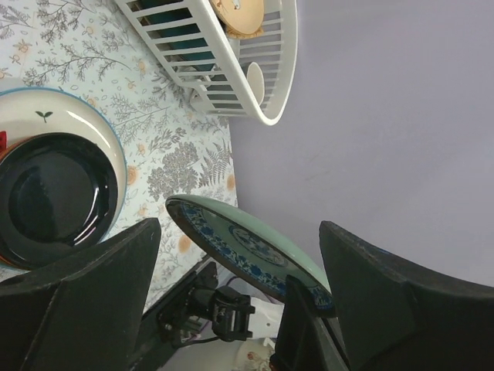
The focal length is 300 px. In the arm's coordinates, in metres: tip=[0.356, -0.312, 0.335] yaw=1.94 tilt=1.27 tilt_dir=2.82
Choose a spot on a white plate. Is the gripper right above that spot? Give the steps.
White plate: at (26, 107)
Going straight down, the gripper lands: left of the image
Gap right in the image ≈ 0.058 m
Gap up in the image ≈ 0.094 m
Image right, in the arm's axes = (cos(yaw), sin(yaw)) = (cos(1.94), sin(1.94)) = (-0.361, 0.933)
Image up, in the arm's axes = (-sin(yaw), cos(yaw)) = (-0.933, -0.361)
Move = gap right · image right + gap up · image up = 0.058 · (-0.361, 0.933) + 0.094 · (-0.933, -0.361) = (-0.109, 0.020) m
Target = tip + move = (0.356, -0.312) + (-0.109, 0.020) = (0.247, -0.292) m
Distance to move = √((-0.109)² + 0.020²) = 0.111 m
Lined up (within 0.02 m)? 0.111 ≥ 0.02, so no
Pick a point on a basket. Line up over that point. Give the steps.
Basket: at (201, 62)
Going straight down, the gripper lands: left of the image
Gap right in the image ≈ 0.257 m
Gap up in the image ≈ 0.192 m
Image right, in the arm's axes = (cos(yaw), sin(yaw)) = (cos(1.94), sin(1.94)) = (-0.361, 0.933)
Image up, in the arm's axes = (-sin(yaw), cos(yaw)) = (-0.933, -0.361)
Move = gap right · image right + gap up · image up = 0.257 · (-0.361, 0.933) + 0.192 · (-0.933, -0.361) = (-0.272, 0.170) m
Target = tip + move = (0.356, -0.312) + (-0.272, 0.170) = (0.084, -0.142) m
Distance to move = √((-0.272)² + 0.170²) = 0.321 m
Already lined up (within 0.02 m)? 0.321 ≥ 0.02, so no
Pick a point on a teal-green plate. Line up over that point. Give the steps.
Teal-green plate: at (242, 243)
Going straight down, the gripper lands: left of the image
Gap right in the image ≈ 0.098 m
Gap up in the image ≈ -0.033 m
Image right, in the arm's axes = (cos(yaw), sin(yaw)) = (cos(1.94), sin(1.94)) = (-0.361, 0.933)
Image up, in the arm's axes = (-sin(yaw), cos(yaw)) = (-0.933, -0.361)
Move = gap right · image right + gap up · image up = 0.098 · (-0.361, 0.933) + (-0.033) · (-0.933, -0.361) = (-0.005, 0.103) m
Target = tip + move = (0.356, -0.312) + (-0.005, 0.103) = (0.351, -0.209) m
Distance to move = √((-0.005)² + 0.103²) = 0.103 m
Already lined up (within 0.02 m)? 0.103 ≥ 0.02, so no
